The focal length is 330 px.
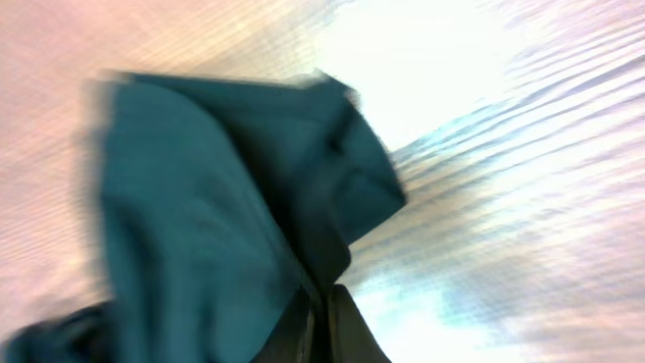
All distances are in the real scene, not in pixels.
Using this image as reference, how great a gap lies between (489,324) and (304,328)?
6.34 inches

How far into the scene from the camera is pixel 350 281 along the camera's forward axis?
0.203m

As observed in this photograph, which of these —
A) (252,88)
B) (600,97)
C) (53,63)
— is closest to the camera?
(600,97)

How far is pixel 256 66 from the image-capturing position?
208 mm

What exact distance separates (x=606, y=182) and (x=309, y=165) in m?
0.154

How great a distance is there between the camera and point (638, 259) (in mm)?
164

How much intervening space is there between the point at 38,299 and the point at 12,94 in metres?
0.171

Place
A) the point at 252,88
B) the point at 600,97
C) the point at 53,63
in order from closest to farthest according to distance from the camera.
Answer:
the point at 600,97 → the point at 252,88 → the point at 53,63

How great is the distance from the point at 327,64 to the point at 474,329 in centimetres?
17.5

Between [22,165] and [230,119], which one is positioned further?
[22,165]

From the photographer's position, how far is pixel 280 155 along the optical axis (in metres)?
0.204

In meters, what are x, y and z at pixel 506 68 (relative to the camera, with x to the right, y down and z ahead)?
(0.096, -0.059, 0.172)

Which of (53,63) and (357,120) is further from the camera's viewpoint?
(53,63)

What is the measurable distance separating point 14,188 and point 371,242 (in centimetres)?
29.7

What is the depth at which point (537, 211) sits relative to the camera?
17.4 cm

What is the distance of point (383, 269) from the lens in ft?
0.648

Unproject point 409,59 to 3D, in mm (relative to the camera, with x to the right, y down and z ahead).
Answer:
(49, -68, 184)

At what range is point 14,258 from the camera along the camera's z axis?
10.96 inches

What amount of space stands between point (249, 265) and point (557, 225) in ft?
0.591

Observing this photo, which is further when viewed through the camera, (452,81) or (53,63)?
(53,63)

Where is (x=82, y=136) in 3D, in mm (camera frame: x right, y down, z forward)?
(-184, -35, 249)

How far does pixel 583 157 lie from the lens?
0.546 feet

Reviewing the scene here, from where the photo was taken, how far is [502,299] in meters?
0.182
